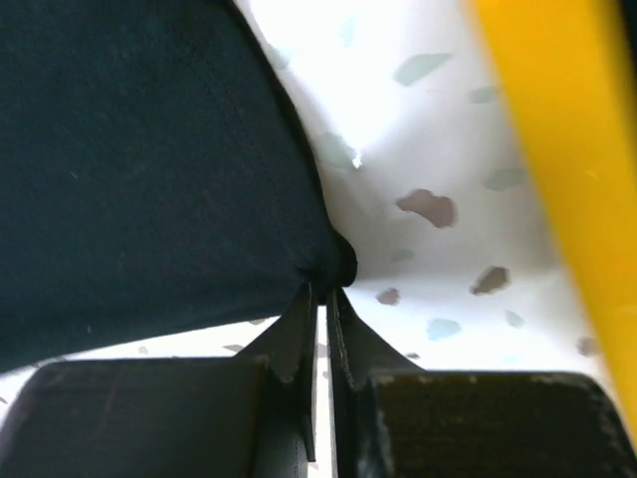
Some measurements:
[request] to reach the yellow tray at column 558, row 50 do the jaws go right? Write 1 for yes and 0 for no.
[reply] 1
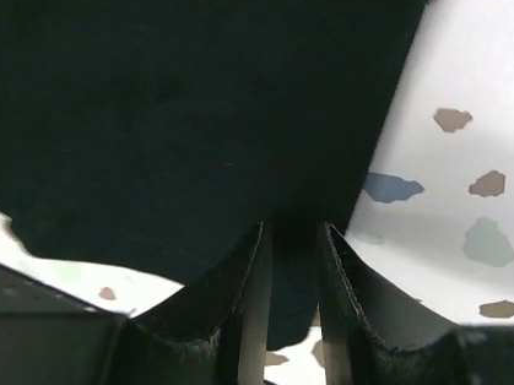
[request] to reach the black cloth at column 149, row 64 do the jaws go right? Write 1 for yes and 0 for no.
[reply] 0
